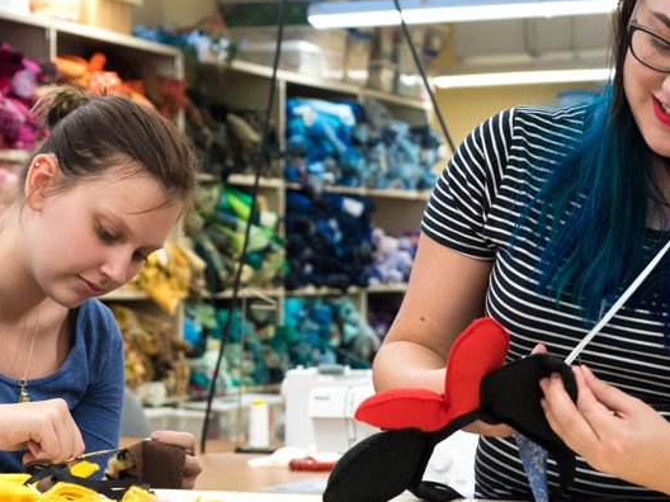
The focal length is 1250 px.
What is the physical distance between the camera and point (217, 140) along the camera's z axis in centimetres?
629

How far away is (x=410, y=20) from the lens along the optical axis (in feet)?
21.1

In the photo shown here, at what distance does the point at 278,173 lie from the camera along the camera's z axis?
6.84 meters

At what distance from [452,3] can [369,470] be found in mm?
5090

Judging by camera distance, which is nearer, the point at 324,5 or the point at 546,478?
the point at 546,478

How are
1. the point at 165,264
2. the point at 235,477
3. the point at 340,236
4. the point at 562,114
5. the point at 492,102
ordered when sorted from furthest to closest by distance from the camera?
the point at 492,102, the point at 340,236, the point at 165,264, the point at 235,477, the point at 562,114

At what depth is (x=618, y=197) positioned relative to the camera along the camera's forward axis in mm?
1423

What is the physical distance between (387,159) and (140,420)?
14.1 ft

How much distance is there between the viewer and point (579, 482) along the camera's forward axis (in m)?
1.38

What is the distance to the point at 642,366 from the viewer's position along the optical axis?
139 cm

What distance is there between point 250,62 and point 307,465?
3588mm

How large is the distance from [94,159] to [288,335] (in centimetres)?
491

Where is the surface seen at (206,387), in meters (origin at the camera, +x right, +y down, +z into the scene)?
(-0.62, 0.66, 6.04)

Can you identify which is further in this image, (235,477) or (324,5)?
(324,5)

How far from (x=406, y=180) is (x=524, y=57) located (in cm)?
173

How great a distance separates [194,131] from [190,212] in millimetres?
4122

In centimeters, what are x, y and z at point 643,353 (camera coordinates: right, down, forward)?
(34, 11, 138)

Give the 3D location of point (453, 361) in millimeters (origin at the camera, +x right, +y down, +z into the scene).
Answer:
(113, 106, 1199)

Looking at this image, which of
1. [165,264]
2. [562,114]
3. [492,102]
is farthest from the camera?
[492,102]

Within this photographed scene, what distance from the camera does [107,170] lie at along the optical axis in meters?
1.80

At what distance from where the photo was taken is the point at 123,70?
236 inches

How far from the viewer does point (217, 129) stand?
250 inches

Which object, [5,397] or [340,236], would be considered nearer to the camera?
[5,397]
